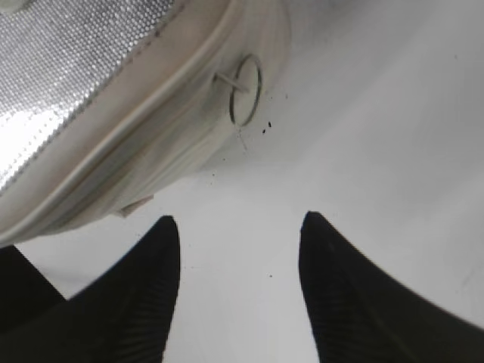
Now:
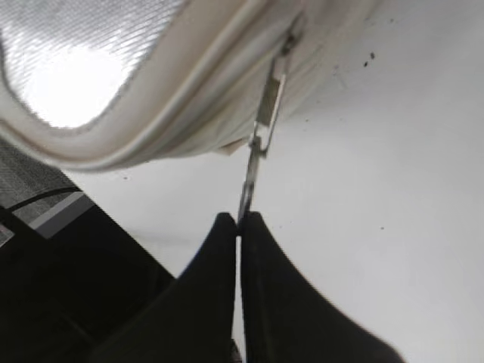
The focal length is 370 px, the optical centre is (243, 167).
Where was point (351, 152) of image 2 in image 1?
[251, 207]
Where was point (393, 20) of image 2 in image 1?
[286, 96]
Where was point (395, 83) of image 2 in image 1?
[287, 150]
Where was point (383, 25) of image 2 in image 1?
[278, 100]
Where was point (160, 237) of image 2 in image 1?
[69, 279]
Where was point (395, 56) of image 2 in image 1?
[288, 127]
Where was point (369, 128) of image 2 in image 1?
[266, 186]
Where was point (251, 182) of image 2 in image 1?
hidden
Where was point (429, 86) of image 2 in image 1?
[315, 155]
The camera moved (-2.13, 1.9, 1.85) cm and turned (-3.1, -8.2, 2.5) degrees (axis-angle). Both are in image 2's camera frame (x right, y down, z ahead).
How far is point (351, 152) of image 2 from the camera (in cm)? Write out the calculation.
Same point in image 1: (251, 207)
Lens distortion: small
With the camera's turn undone = (251, 207) rotated by (3.1, 8.2, -2.5) degrees = (306, 186)
Disparity in x = 306 − 351 = -45 px
Pixels from centre = 306 − 243 = 63 px
Depth = (focal length × move right − pixels from centre × move ahead) ÷ disparity = (370 × (-2.13) − 63 × 1.85) ÷ (-45) = (-788.1 − 116.55) ÷ (-45) = -904.65 ÷ (-45) = 20.1 cm
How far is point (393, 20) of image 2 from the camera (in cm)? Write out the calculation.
Same point in image 1: (286, 96)
Lens distortion: small
With the camera's turn undone = (286, 96) rotated by (3.1, 8.2, -2.5) degrees = (338, 70)
Disparity in x = 338 − 393 = -55 px
Pixels from centre = 338 − 243 = 95 px
Depth = (focal length × move right − pixels from centre × move ahead) ÷ disparity = (370 × (-2.13) − 95 × 1.85) ÷ (-55) = (-788.1 − 175.75) ÷ (-55) = -963.85 ÷ (-55) = 17.5 cm
